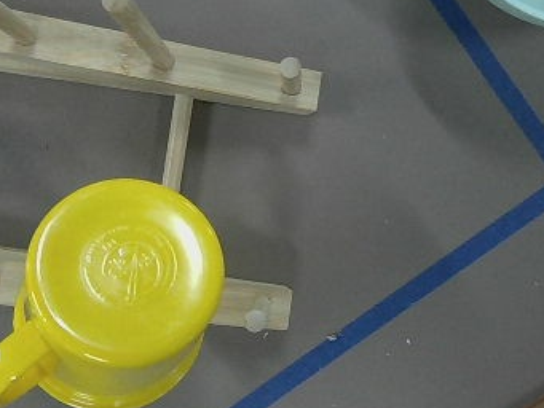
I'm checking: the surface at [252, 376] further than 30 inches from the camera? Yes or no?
no
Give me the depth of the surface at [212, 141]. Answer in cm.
It's roughly 35.4 centimeters from the lens.
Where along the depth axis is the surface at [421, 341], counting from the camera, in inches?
Estimated at 13.8 inches.
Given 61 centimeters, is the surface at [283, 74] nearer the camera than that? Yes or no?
yes
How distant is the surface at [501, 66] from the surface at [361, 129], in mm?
Roughly 74 millimeters.
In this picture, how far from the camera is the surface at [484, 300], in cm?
Its depth is about 35.1 centimeters.
